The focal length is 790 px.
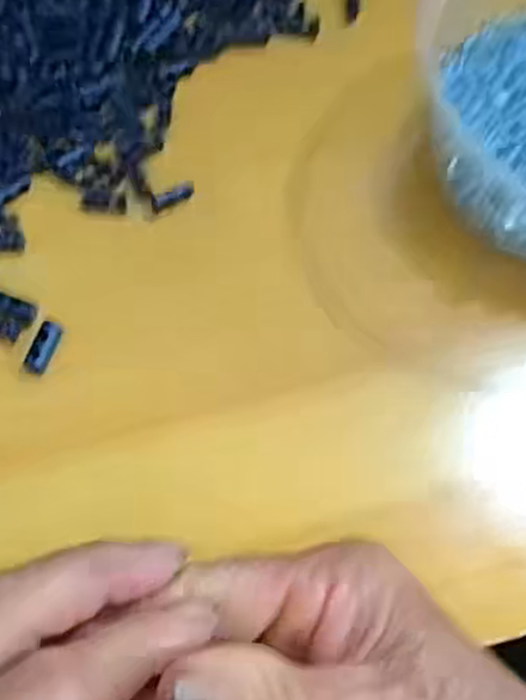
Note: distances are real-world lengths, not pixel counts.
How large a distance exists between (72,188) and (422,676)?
212 millimetres

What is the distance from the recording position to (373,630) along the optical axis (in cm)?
18.2

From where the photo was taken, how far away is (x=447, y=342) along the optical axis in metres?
0.29

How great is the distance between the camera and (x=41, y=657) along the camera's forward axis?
6.24 inches

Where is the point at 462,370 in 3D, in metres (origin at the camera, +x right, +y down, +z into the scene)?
(0.069, 0.010, 0.290)

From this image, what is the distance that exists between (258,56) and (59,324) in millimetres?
133

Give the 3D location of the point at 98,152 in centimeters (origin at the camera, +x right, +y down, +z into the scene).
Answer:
(-6.2, -7.0, 30.8)

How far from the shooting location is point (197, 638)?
17.2 centimetres

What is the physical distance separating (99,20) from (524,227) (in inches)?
6.81

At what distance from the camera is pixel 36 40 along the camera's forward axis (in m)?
0.32

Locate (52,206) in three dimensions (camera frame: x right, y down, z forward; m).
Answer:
(-0.077, -0.050, 0.297)

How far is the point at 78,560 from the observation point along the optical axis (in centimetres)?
17.2

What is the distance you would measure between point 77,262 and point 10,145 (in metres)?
0.05

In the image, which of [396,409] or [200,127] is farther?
[200,127]

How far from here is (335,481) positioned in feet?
0.91

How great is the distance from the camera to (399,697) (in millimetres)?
170

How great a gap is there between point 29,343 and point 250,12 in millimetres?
157

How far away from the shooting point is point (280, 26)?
1.108 feet

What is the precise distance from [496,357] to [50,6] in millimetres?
209
